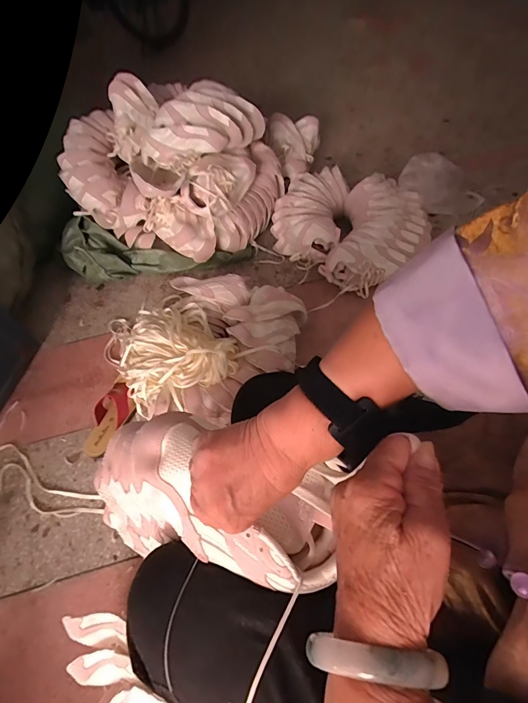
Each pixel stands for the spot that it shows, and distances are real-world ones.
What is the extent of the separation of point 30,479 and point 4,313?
0.44 meters

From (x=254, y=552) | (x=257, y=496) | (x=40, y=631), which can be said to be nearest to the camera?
(x=257, y=496)

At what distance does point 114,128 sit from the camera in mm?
1177

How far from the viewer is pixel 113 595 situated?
713 millimetres

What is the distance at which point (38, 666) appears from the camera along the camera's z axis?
0.66 m

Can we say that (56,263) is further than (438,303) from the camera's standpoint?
Yes

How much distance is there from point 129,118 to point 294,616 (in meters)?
1.31

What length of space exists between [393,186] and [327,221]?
0.38 m

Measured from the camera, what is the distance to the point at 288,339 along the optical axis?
90.4cm

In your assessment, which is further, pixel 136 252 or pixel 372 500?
pixel 136 252

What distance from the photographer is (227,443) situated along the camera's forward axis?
0.914 ft

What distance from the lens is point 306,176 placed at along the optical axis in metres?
1.35

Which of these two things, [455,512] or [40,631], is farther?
[40,631]

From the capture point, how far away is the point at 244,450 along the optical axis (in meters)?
0.28

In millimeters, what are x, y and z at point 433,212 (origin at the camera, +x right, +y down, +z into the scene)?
(619, -508, 1359)

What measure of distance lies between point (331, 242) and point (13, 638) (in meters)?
1.18

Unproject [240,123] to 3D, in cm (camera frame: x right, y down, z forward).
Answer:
(-6.9, -66.9, 109.1)

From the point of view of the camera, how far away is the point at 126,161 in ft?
3.88

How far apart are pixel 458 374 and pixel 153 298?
110.9 centimetres

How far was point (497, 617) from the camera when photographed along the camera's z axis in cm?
22.3

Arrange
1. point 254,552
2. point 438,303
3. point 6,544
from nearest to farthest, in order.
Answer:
point 438,303 < point 254,552 < point 6,544

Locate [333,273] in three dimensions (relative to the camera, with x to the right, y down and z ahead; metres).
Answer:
(0.205, -0.231, 1.101)

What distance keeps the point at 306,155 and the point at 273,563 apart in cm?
157.4
